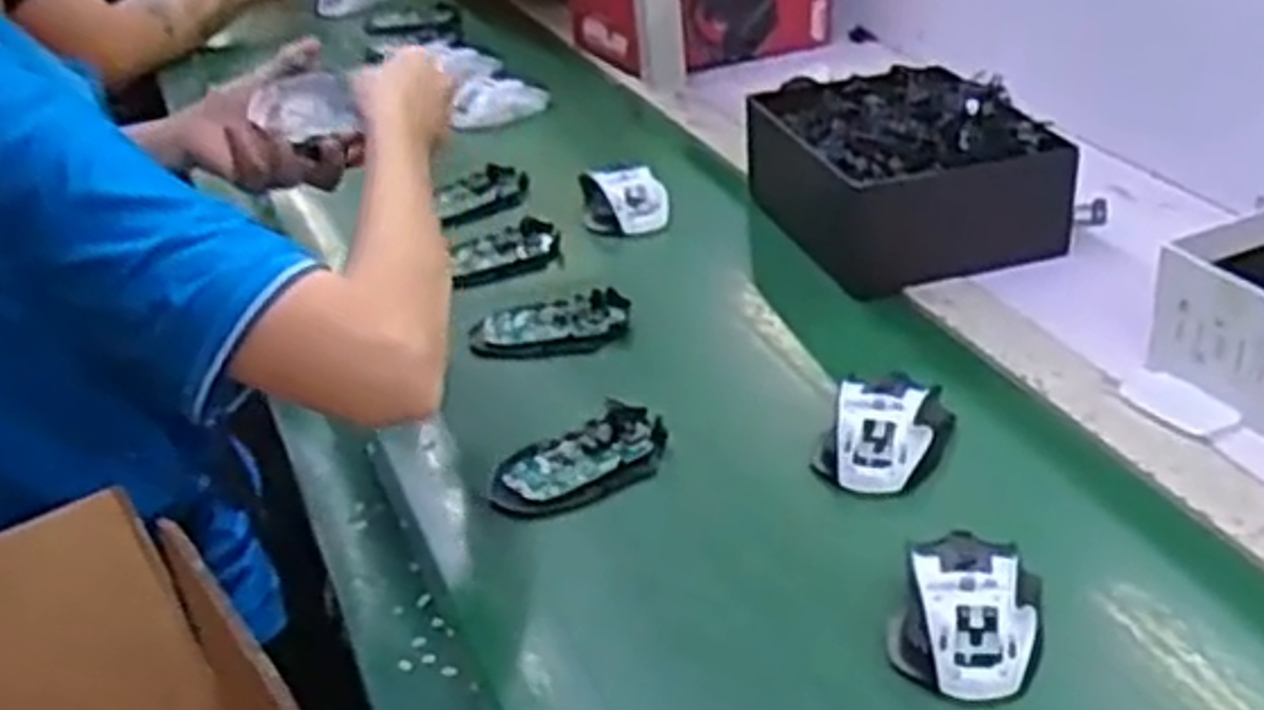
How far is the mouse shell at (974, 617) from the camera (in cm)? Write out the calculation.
Endpoints: (964, 531), (964, 703)
Physical span ~ 8.6 cm
Span in pixels = 703 - 531 = 172 px
Focal length ~ 1370 px
Depth = focal length * physical span / span in pixels = 1370 * 8.6 / 172 = 68.5 cm
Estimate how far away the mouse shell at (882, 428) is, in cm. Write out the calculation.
Endpoints: (825, 434), (952, 434)
Physical span ~ 7.7 cm
Span in pixels = 952 - 825 = 127 px
Depth = focal length * physical span / span in pixels = 1370 * 7.7 / 127 = 83.1 cm
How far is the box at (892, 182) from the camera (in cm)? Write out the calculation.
Endpoints: (747, 173), (1077, 173)
Physical span ~ 26.2 cm
Span in pixels = 1077 - 747 = 330 px
Depth = focal length * physical span / span in pixels = 1370 * 26.2 / 330 = 108.8 cm
